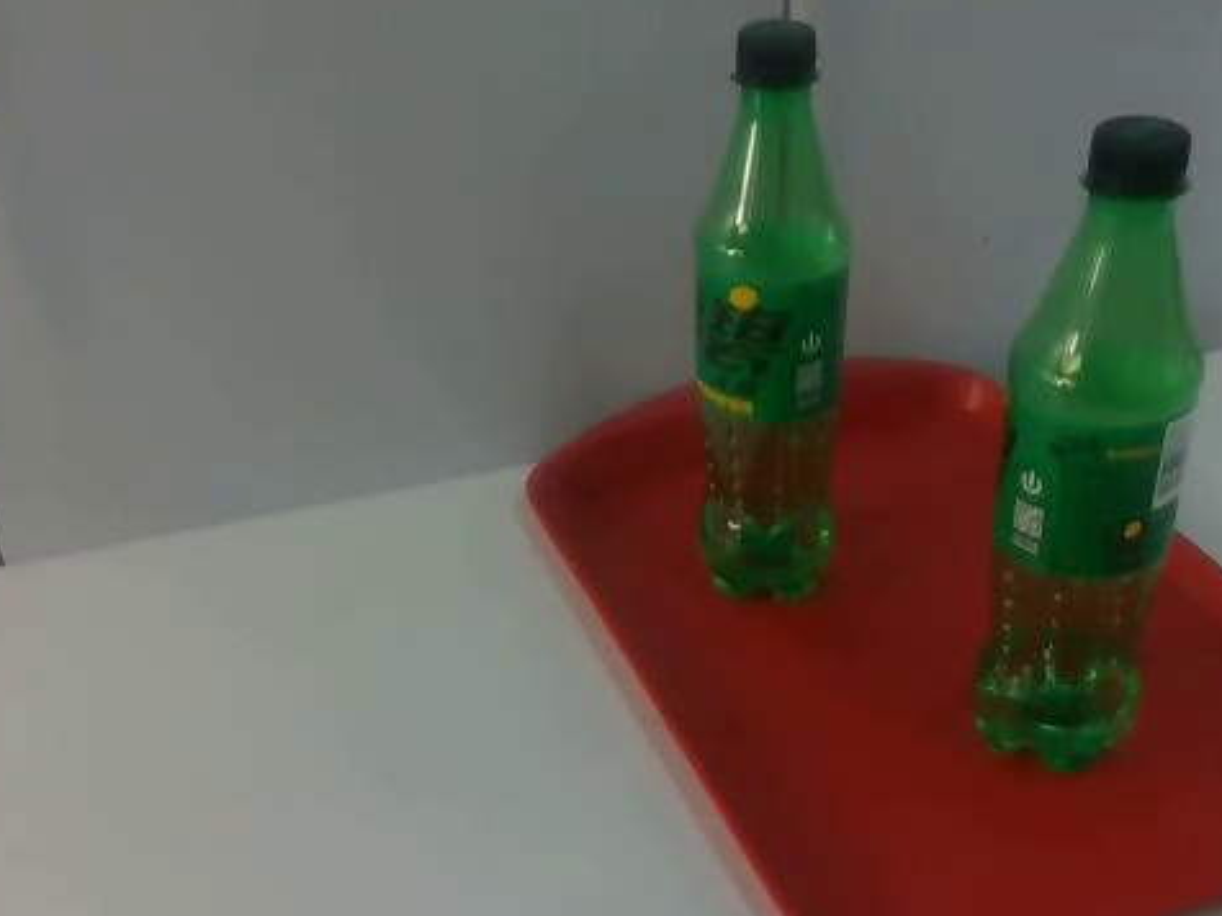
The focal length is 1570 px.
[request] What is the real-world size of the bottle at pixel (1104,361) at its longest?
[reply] ~9.0 inches
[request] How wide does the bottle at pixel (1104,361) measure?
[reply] ~2.2 inches
